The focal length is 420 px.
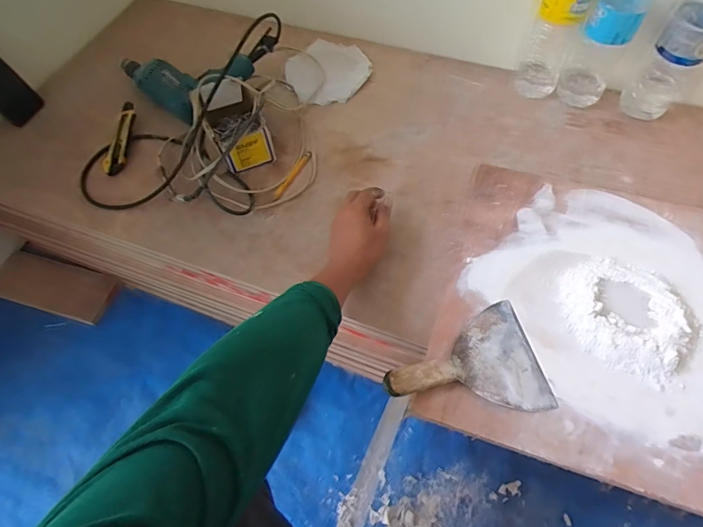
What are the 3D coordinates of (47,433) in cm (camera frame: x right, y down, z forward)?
(-56.9, 31.9, 79.2)

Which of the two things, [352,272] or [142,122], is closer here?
[352,272]

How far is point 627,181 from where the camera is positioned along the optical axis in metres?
0.670

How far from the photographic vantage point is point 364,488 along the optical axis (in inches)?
26.98

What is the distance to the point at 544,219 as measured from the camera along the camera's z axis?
630 mm

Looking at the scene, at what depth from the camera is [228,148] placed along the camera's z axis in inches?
25.35

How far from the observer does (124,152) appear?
730mm

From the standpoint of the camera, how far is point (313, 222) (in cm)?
66.1

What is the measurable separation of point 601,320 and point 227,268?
513 mm

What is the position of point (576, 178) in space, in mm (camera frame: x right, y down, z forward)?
(364, -137, 684)

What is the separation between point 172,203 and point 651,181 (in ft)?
2.504

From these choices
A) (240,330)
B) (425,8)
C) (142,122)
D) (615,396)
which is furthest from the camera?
(425,8)

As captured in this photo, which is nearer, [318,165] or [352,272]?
[352,272]

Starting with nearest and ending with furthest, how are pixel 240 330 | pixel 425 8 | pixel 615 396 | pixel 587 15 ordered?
1. pixel 240 330
2. pixel 615 396
3. pixel 587 15
4. pixel 425 8

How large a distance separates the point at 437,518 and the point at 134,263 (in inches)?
26.87

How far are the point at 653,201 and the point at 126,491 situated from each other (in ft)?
2.454

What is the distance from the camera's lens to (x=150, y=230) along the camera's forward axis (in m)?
0.681

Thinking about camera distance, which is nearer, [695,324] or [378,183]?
[695,324]

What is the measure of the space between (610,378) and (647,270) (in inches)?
6.94

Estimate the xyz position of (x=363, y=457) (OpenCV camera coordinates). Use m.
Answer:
(0.021, 0.325, 0.707)

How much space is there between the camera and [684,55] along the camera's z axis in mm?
642

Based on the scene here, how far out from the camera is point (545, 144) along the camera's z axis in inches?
28.99

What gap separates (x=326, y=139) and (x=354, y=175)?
92 millimetres
